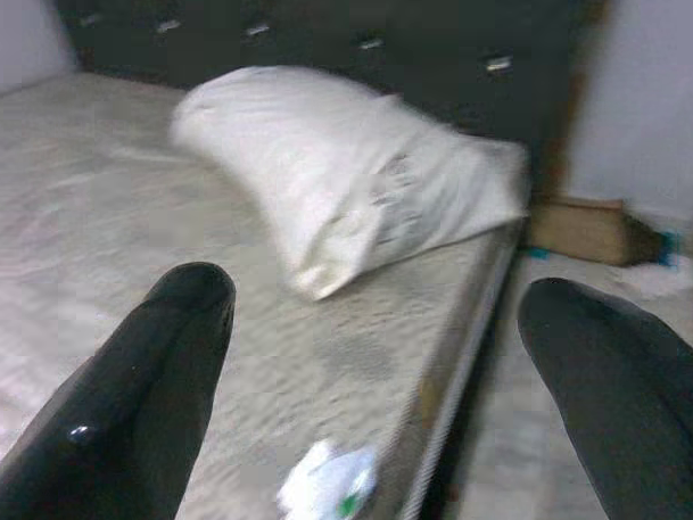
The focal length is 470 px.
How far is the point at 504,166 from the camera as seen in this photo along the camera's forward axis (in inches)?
37.18

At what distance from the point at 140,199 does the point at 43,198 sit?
0.637 ft

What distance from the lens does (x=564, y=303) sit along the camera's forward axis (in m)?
0.089

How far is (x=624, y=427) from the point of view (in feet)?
0.231

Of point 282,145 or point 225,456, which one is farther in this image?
point 282,145

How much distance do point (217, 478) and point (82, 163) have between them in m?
0.821

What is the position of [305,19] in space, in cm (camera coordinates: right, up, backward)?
(-9.4, 55.4, -106.9)

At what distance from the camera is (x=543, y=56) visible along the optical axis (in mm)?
914

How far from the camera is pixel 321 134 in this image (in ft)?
2.309

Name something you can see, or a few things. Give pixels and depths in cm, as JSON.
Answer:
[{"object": "crumpled wrapper", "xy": [323, 502], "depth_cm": 40.0}]

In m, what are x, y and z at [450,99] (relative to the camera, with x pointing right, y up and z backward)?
(0.232, 0.360, -1.035)

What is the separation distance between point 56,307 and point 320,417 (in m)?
0.413

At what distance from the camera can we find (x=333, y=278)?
61.6cm

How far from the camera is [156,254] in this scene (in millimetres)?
731

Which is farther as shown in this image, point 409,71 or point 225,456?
point 409,71

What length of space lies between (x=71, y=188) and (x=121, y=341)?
3.267ft

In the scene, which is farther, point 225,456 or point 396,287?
point 396,287

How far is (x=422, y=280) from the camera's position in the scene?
26.19 inches
